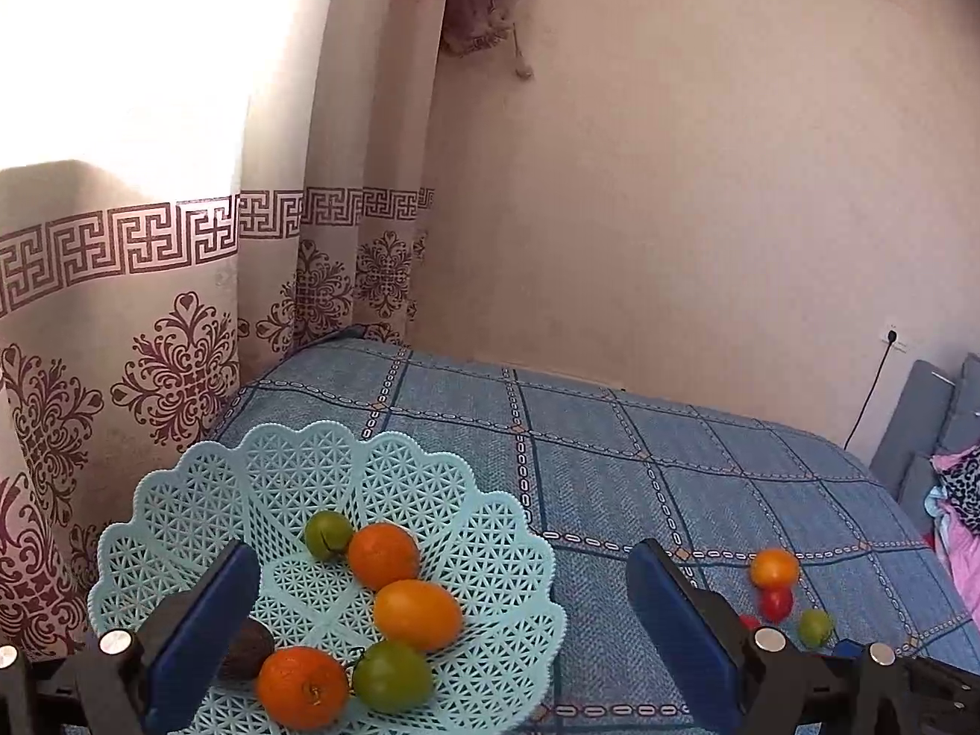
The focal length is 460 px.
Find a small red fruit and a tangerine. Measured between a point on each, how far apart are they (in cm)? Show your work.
Small red fruit: pixel (773, 603), depth ≈ 24.1 cm
Tangerine: pixel (383, 555), depth ≈ 22.8 cm
Offset across the image ≈ 27.0 cm
Depth offset = 24.1 − 22.8 = 1.3 cm
Distance = √(offset across the image² + depth offset²) = √(27.0² + 1.3²) = 27.0 cm
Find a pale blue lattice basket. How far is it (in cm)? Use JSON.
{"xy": [259, 492], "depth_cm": 25.7}
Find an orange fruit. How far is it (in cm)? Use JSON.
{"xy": [421, 616], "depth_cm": 19.9}
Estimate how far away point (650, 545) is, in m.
0.10
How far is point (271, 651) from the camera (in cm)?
17.7
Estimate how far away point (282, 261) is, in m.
0.42
